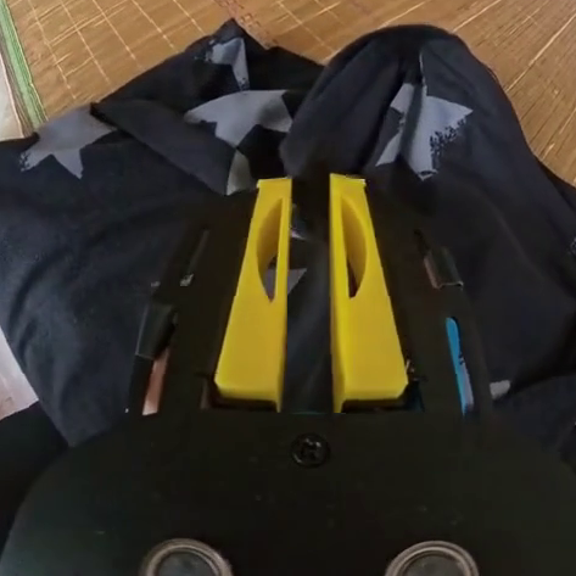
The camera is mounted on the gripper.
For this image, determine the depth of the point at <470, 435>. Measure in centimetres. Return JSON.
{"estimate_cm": 5.3}

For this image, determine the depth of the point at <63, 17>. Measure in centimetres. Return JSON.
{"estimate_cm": 20.7}

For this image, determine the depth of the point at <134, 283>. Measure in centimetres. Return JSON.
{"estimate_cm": 17.2}

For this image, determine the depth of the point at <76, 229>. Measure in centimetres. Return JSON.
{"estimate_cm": 17.1}

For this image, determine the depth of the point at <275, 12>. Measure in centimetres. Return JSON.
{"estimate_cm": 21.2}

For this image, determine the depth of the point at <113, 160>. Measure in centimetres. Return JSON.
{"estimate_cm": 17.6}

